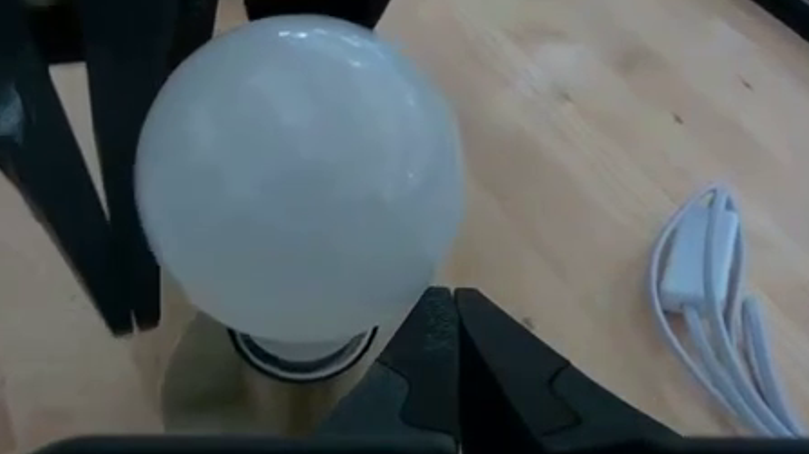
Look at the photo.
For my lab report, what is the width of the white frosted globe at x=299, y=172, in inches? Round it.
Answer:
Around 2 inches, I'd say.
Checking: how far is the white frosted globe at x=299, y=172 from my camera right now, in inches? Round it.
Answer:
I'd say 4 inches.
